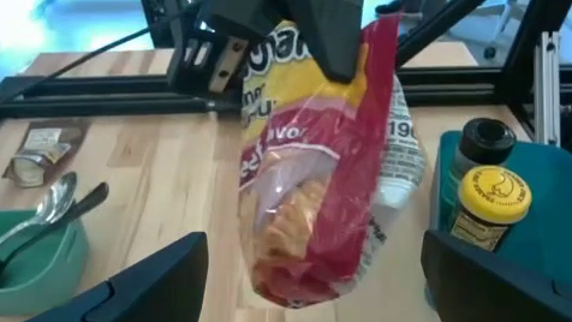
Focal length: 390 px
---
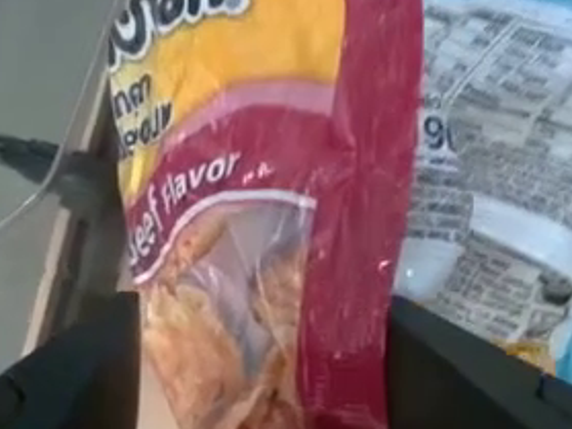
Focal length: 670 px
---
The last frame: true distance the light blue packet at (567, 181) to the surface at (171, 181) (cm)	9.8
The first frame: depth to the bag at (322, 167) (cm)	11.9
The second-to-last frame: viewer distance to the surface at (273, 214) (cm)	11.6
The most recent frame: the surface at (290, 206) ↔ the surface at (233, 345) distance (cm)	2.3
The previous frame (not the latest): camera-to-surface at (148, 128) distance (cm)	53.4
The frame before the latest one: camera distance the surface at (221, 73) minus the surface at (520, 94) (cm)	-30.4
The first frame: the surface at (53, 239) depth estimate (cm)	39.1
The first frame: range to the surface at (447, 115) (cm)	53.8
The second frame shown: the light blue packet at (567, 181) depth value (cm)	16.2
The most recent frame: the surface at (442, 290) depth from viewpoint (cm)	17.1
